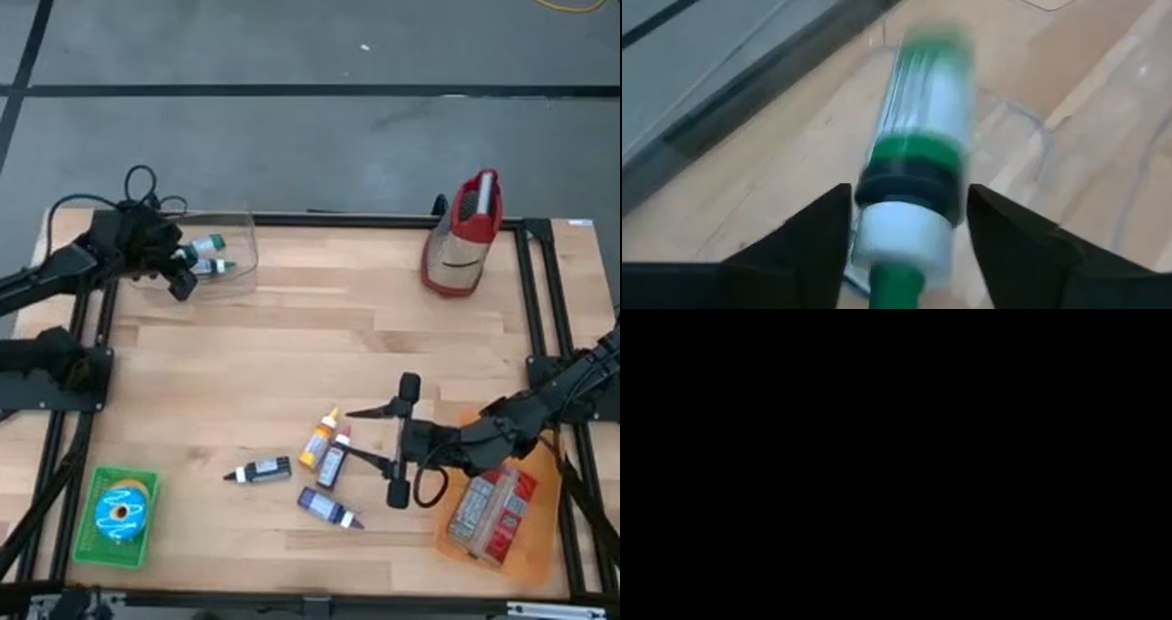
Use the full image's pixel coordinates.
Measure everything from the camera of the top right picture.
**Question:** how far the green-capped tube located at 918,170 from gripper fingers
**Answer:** 18 mm

